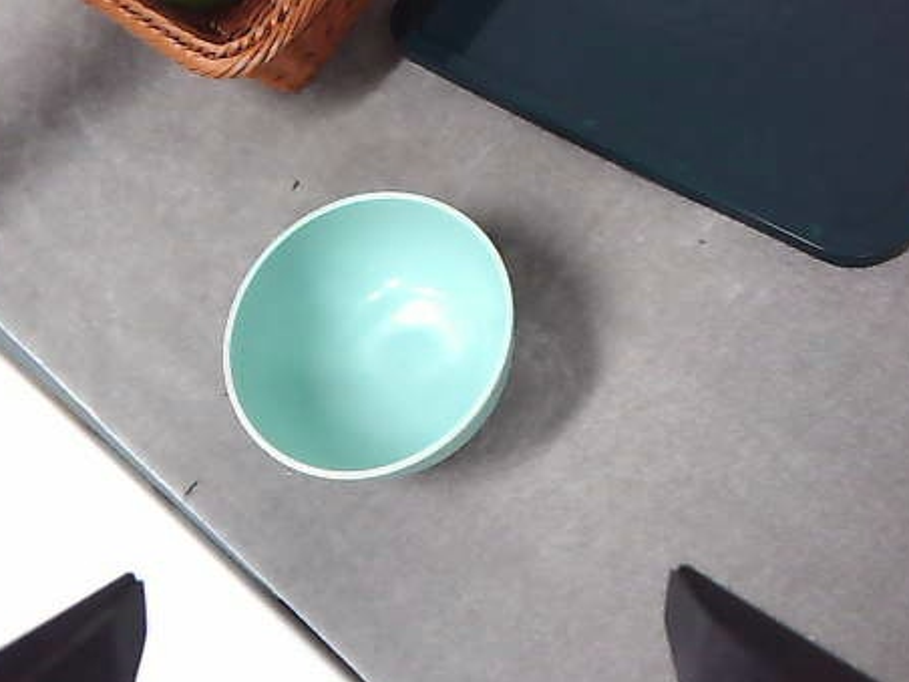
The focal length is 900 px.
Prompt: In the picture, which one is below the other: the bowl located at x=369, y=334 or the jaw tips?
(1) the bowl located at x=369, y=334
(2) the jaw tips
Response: (2) the jaw tips

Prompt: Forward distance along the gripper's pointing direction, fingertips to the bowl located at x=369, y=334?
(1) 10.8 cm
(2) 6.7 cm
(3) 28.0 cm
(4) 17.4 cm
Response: (3) 28.0 cm

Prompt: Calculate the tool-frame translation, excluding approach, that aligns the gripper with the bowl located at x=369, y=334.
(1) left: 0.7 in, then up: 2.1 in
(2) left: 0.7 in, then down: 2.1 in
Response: (2) left: 0.7 in, then down: 2.1 in

